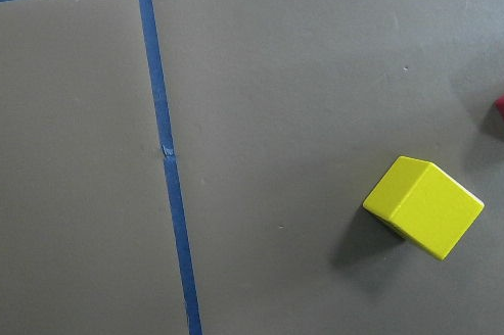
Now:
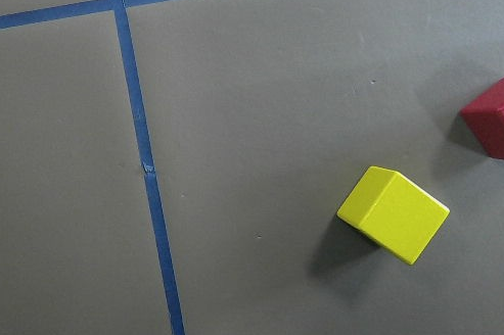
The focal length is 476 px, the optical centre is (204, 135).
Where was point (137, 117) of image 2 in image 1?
[158, 98]
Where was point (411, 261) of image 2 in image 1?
[442, 256]
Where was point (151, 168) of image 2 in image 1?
[171, 151]
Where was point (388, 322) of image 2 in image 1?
[411, 317]
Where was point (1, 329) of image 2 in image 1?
[11, 314]
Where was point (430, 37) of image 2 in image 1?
[468, 22]
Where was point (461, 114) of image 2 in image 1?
[496, 105]
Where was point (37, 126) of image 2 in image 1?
[52, 104]
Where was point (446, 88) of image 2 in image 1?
[481, 77]
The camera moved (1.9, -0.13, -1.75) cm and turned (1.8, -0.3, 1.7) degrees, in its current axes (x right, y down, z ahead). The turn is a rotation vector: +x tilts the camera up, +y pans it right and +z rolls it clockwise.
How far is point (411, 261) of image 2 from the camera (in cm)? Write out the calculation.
Match in image 1: (442, 256)
Lens distortion: small
Without the rotation = (442, 256) rotated by (-1.8, 0.3, -1.7) degrees = (451, 265)
Disparity in x = 451 - 411 = 40 px
Pixels from centre = 451 - 204 = 247 px
Depth = (focal length × move right - pixels from centre × move ahead) / disparity = (476 × 1.9 - 247 × (-1.75)) / 40 = (904.4 - (-432.25)) / 40 = 1336.65 / 40 = 33.4 cm
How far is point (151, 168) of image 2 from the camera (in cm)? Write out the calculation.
Match in image 1: (171, 151)
Lens distortion: small
Without the rotation = (171, 151) rotated by (-1.8, 0.3, -1.7) degrees = (174, 167)
Disparity in x = 174 - 151 = 23 px
Pixels from centre = 174 - 204 = -30 px
Depth = (focal length × move right - pixels from centre × move ahead) / disparity = (476 × 1.9 - (-30) × (-1.75)) / 23 = (904.4 - 52.5) / 23 = 851.9 / 23 = 37.0 cm
